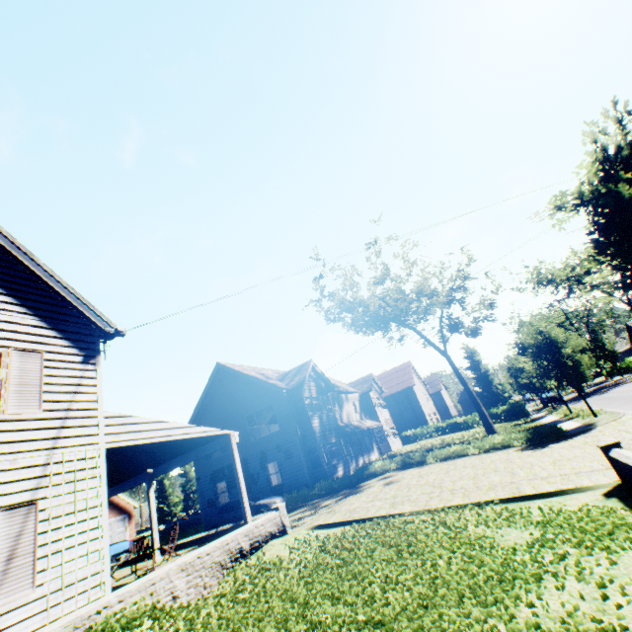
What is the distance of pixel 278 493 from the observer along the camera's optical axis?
71.3 feet

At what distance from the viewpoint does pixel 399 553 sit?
7.63m

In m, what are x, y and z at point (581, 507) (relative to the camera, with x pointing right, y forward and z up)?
(6.18, 7.37, -4.45)

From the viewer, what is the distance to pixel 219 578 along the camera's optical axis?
9055 mm

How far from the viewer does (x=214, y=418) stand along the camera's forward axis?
2598 cm

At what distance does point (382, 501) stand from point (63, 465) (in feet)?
35.1

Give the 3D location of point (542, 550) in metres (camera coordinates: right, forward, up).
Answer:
(4.30, 6.00, -4.45)

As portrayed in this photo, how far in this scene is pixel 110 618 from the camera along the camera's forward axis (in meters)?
6.46

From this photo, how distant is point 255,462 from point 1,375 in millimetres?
18728

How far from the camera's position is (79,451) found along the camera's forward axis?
7801 mm

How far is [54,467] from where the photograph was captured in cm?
725

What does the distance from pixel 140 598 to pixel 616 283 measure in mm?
12531

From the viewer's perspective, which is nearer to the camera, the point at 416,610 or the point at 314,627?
the point at 416,610

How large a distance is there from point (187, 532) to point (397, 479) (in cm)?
1756

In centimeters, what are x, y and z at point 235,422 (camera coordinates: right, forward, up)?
(-634, 2489, -836)

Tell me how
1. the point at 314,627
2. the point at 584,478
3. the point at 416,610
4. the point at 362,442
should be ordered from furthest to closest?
the point at 362,442 > the point at 584,478 > the point at 314,627 > the point at 416,610

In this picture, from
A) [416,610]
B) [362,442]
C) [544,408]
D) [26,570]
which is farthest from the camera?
[544,408]

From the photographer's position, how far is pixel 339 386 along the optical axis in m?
35.2

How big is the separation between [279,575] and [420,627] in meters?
4.77

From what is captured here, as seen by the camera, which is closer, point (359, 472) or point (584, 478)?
point (584, 478)

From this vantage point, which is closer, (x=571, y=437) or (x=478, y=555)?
(x=478, y=555)

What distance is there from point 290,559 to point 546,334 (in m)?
19.9

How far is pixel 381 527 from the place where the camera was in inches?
378
